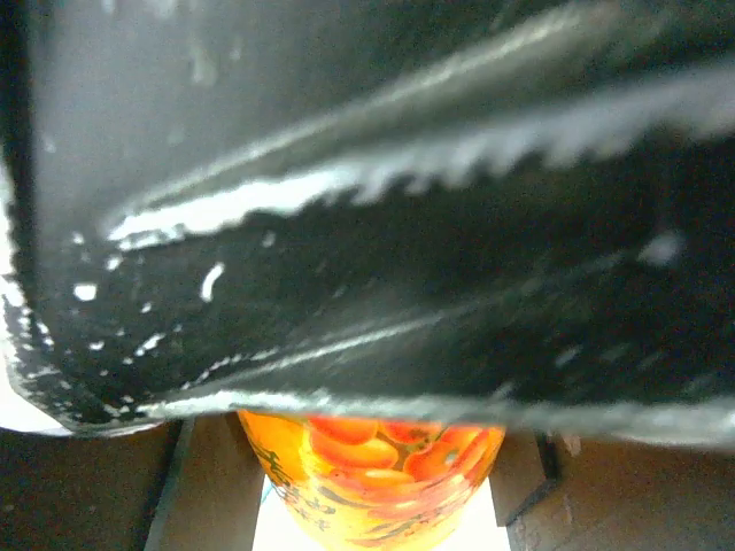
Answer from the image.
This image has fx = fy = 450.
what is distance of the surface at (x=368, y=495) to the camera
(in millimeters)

I'd say 85 mm.

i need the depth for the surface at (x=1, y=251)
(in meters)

The surface at (x=1, y=251) sits about 0.040 m away.

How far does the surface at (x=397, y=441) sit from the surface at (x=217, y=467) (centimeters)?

Just about 3.6 cm.

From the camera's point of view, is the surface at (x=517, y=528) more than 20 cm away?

no

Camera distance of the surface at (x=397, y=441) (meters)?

Around 0.077 m.

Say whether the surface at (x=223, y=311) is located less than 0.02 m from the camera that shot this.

no

